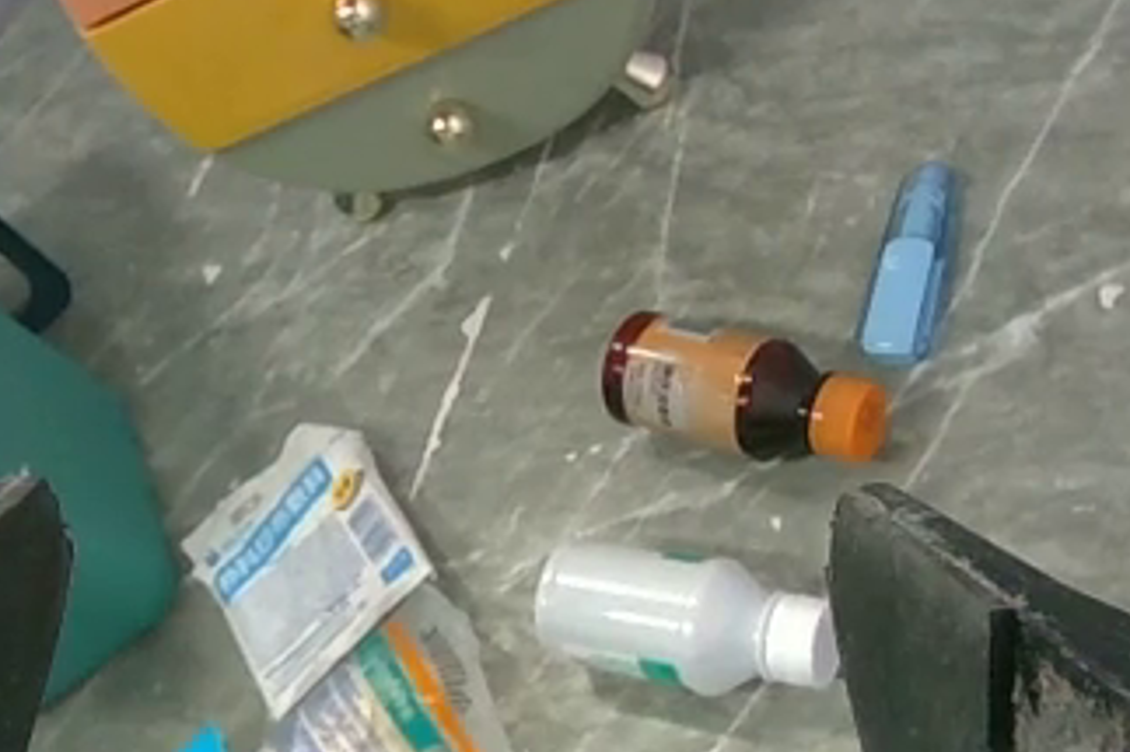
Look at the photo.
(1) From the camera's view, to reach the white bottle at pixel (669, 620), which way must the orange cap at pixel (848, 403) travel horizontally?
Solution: left
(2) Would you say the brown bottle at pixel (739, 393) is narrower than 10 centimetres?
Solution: yes
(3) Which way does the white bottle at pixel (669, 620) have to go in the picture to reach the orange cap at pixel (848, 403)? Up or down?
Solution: up
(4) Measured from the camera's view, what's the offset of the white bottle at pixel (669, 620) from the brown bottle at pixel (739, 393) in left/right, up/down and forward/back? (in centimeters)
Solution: left: 3 centimetres, then down: 7 centimetres, then back: 3 centimetres
